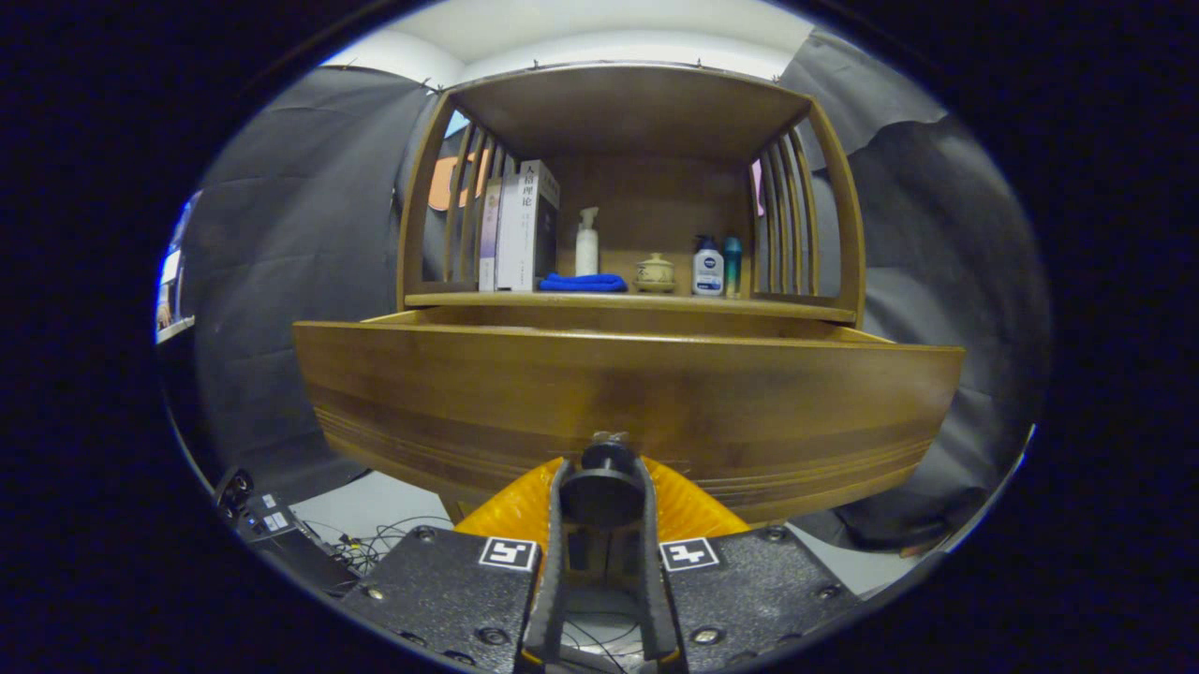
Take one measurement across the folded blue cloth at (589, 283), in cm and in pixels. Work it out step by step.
Physical size ≈ 14.0 cm
Edge pixels: (540, 283), (626, 283)
Size in pixels = 626 - 540 = 86 px
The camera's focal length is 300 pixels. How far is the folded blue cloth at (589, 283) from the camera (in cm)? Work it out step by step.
Depth = focal length × physical size / size in pixels = 300 × 14.0 / 86 = 48.8 cm
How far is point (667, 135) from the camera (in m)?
0.451
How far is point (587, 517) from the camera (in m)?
0.103
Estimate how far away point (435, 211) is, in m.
0.953
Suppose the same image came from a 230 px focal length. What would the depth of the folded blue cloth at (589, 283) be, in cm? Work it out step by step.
Depth = focal length × physical size / size in pixels = 230 × 14.0 / 86 = 37.4 cm
